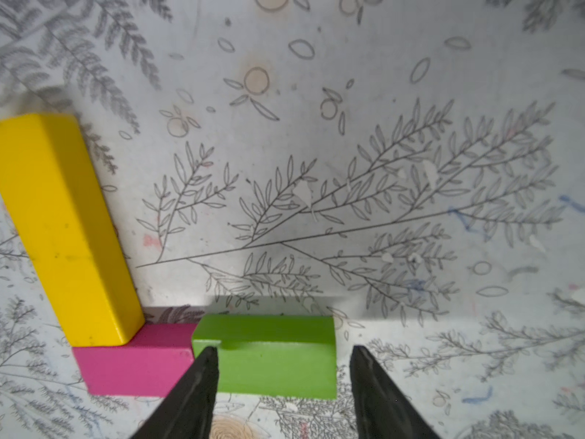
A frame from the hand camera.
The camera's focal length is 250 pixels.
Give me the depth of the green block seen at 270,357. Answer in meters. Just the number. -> 0.101
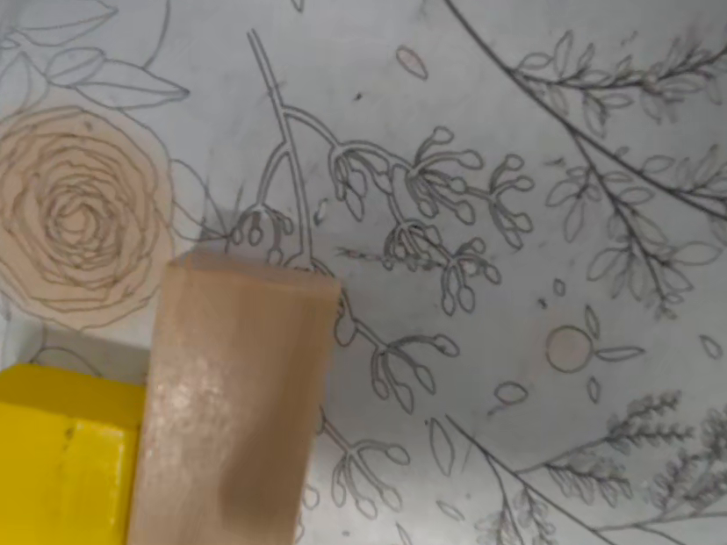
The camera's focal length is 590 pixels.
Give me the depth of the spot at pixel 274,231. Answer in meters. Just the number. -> 0.111
